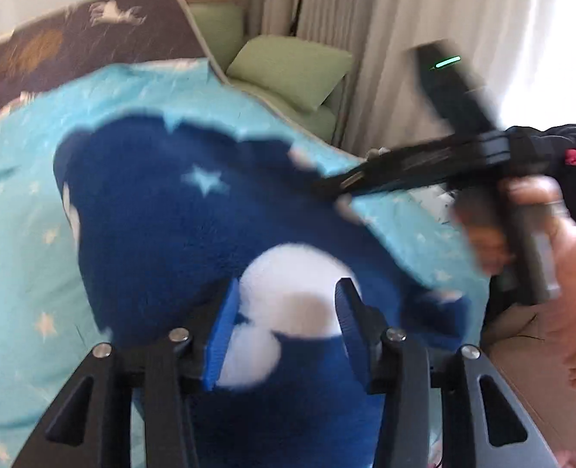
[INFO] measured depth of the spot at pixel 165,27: 748 millimeters.
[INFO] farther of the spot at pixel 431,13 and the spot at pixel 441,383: The spot at pixel 431,13.
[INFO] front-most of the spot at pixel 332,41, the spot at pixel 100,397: The spot at pixel 100,397.
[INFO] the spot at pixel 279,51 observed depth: 896 millimeters.
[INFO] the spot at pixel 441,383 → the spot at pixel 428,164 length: 104 millimeters.
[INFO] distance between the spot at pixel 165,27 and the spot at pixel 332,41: 715 millimeters.
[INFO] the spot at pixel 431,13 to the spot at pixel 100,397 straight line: 1166 millimeters.
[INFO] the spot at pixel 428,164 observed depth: 121 millimeters.
